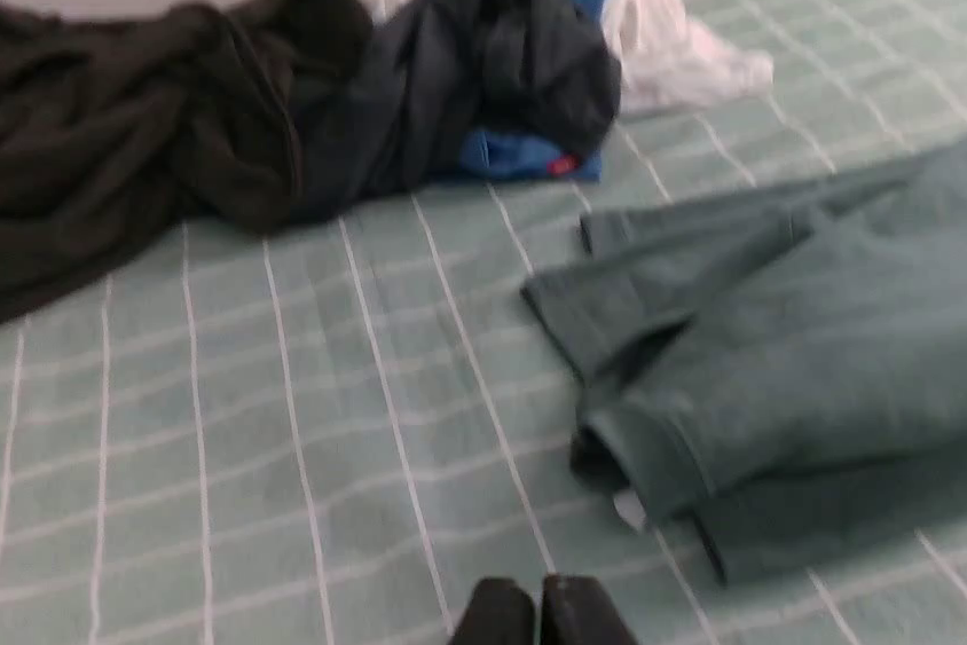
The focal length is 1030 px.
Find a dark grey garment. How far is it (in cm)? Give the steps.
Pixel: (487, 56)
Opposite edges: (292, 118), (605, 45)
Size in pixels = √((605 - 292)² + (118 - 45)²) = 321 px
Physical size ≈ 19.4 cm
Distance from the camera = focal length · physical size / size in pixels = 1030 · 19.4 / 321 = 62.2 cm
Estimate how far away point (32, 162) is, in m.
0.574
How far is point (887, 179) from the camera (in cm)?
54.1
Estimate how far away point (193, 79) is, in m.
0.614
